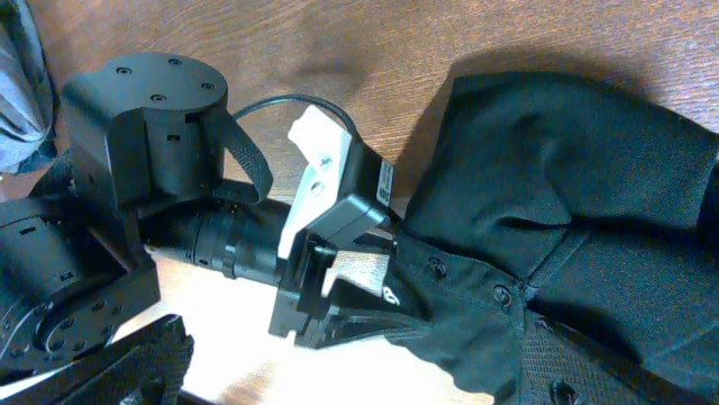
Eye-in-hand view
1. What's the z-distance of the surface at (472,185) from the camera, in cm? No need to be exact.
About 21 centimeters.
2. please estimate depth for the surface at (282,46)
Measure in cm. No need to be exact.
About 30 centimeters.
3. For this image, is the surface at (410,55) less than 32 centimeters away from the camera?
Yes.
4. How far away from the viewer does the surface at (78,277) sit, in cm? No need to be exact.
About 17 centimeters.
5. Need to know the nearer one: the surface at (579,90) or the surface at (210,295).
The surface at (579,90).
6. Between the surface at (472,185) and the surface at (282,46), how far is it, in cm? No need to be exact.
About 20 centimeters.
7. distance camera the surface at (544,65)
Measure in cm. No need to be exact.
About 21 centimeters.
